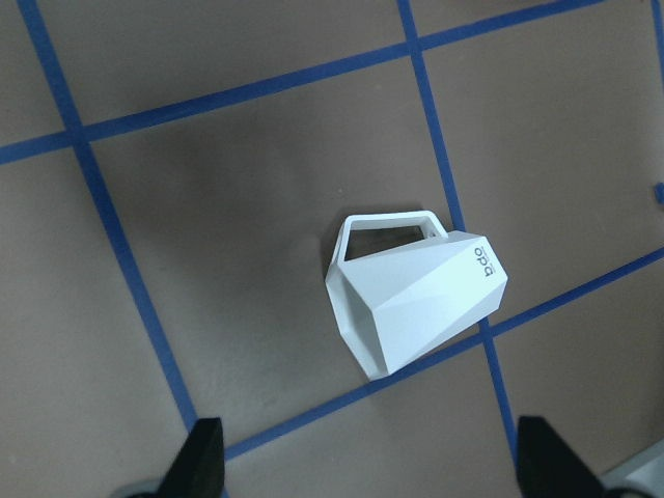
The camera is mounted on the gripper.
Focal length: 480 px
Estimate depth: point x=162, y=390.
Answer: It's roughly 328 mm from the lens.
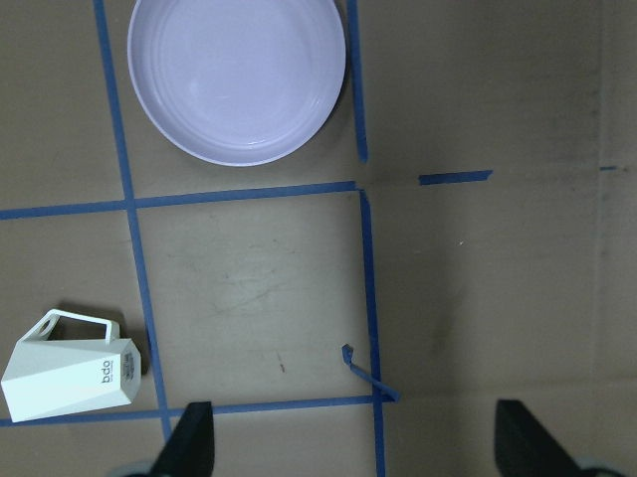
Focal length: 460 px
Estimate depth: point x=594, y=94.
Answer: It's roughly 449 mm from the lens.
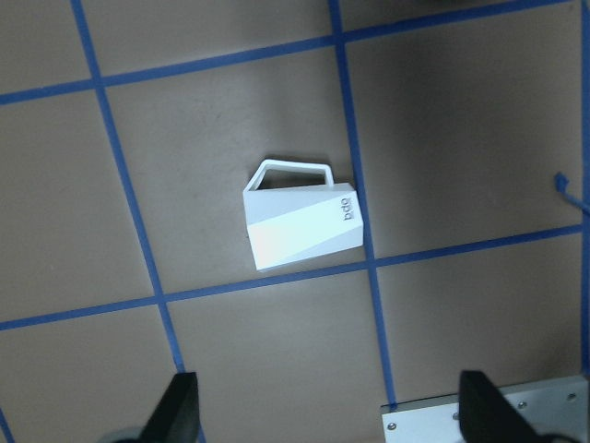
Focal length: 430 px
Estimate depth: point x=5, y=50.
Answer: It's roughly 408 mm from the lens.
